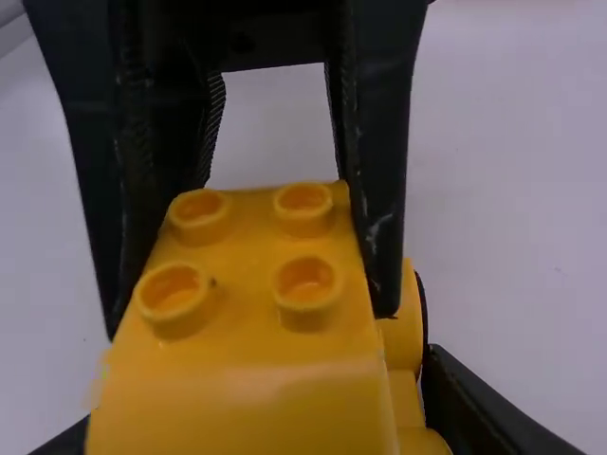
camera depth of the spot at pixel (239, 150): 19 cm.
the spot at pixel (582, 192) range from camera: 16 cm.
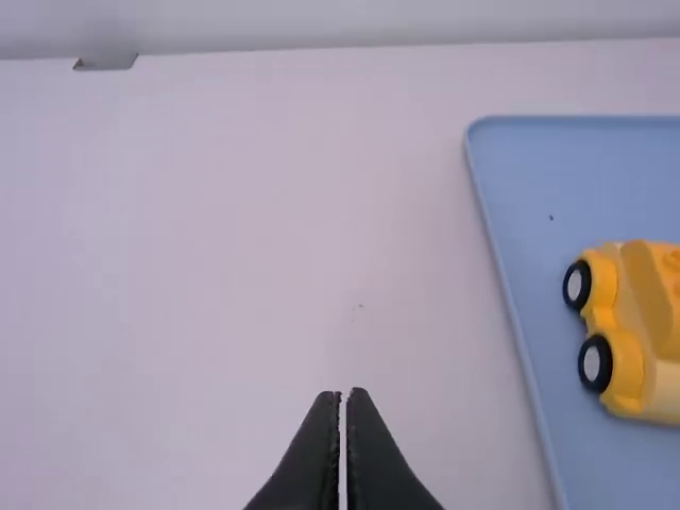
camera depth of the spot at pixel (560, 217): 29 cm.
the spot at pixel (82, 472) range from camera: 20 cm.
